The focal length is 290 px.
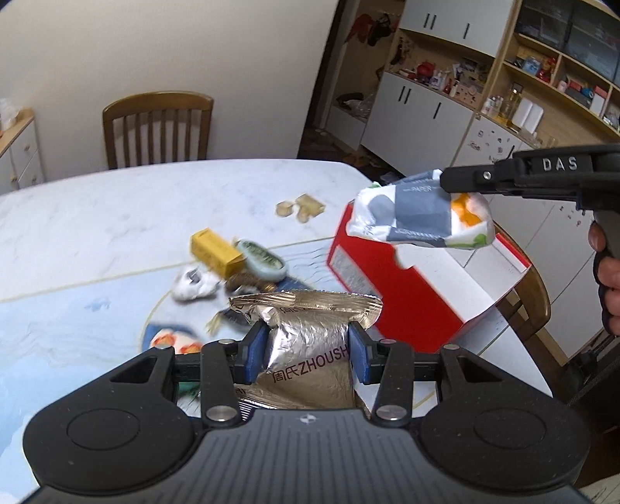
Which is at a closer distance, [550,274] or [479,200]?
[479,200]

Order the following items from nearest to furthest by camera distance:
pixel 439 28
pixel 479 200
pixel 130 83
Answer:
1. pixel 479 200
2. pixel 130 83
3. pixel 439 28

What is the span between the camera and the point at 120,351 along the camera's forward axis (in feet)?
0.848

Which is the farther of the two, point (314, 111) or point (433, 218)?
point (314, 111)

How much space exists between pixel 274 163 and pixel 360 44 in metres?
2.825

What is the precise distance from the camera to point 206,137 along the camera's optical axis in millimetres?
1088

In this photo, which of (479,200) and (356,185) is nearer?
(479,200)

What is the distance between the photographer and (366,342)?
0.365 feet

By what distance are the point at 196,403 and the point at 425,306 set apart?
0.259 metres

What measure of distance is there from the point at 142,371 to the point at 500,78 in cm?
240.5

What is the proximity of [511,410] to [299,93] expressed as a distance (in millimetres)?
1477

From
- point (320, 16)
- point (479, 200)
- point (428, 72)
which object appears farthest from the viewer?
point (428, 72)

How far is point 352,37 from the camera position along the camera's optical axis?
2.397 metres

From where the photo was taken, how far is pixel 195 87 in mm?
997

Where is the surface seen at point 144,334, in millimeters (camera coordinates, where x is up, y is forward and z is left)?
(-86, 284, 184)

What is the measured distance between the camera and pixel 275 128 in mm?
1346

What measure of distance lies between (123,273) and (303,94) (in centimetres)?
127.5

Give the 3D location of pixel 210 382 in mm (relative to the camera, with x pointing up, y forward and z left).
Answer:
(-35, 73, 27)

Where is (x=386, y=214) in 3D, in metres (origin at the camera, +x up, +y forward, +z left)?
(0.030, 0.194, -0.054)

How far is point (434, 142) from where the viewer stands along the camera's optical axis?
201.0 centimetres

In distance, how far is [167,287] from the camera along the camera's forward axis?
0.339m

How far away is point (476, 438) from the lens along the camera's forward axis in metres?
0.045

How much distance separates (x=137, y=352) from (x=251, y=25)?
49.07 inches
